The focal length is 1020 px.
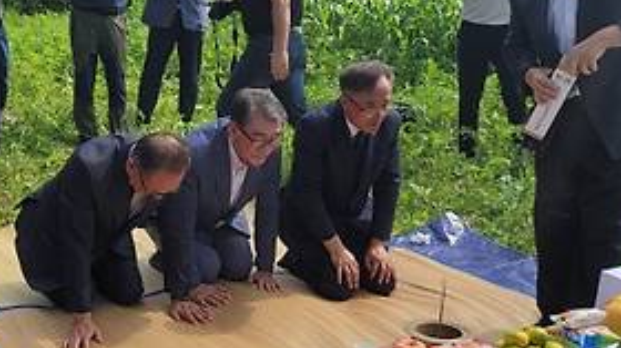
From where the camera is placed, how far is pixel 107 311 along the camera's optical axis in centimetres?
423

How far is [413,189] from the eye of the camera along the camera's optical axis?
6188 mm

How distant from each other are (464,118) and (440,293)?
8.28ft

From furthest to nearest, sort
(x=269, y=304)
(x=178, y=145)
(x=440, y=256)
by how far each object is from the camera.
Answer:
(x=440, y=256) > (x=269, y=304) > (x=178, y=145)

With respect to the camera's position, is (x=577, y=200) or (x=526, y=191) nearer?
(x=577, y=200)

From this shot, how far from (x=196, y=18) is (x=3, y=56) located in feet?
4.48

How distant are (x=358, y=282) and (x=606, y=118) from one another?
4.44 feet

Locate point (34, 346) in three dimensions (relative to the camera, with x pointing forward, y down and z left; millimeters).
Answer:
(3861, 659, 1053)

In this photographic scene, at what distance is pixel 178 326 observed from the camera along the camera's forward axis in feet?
13.6

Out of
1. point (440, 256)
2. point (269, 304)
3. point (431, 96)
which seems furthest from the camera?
point (431, 96)

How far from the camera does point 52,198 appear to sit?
13.5ft

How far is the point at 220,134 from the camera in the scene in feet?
14.2

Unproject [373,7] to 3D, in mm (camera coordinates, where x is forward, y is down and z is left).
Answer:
(11124, -1823, -689)

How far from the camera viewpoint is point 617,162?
13.0ft

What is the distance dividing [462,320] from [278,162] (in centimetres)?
104

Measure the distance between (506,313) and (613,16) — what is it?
4.57 ft

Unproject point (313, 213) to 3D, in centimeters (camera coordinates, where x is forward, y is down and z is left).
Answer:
(451, 18, -1)

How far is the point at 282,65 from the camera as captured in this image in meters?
5.83

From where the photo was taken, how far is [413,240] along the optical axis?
5422 mm

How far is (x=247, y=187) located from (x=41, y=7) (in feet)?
34.4

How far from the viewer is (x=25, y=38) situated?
1125 centimetres

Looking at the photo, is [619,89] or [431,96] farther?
[431,96]
